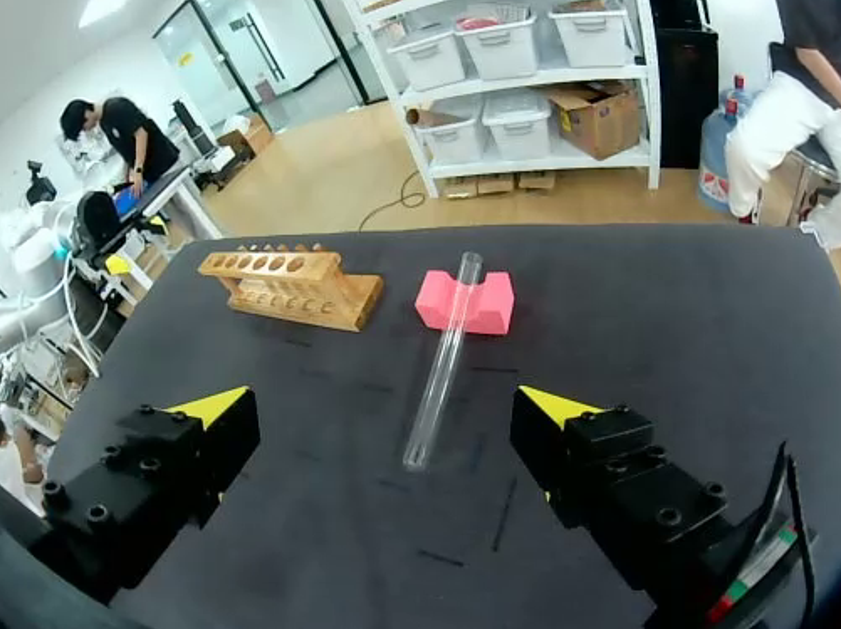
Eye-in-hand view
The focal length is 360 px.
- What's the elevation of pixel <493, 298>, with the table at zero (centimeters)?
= 4.1
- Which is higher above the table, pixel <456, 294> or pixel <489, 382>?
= pixel <456, 294>
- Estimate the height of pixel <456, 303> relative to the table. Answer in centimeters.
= 2.7
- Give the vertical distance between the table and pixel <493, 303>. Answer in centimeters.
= 4.0
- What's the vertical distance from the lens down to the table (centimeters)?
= 27.4
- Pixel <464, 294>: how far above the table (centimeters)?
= 2.8
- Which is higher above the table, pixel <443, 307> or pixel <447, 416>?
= pixel <443, 307>
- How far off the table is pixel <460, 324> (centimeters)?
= 1.8
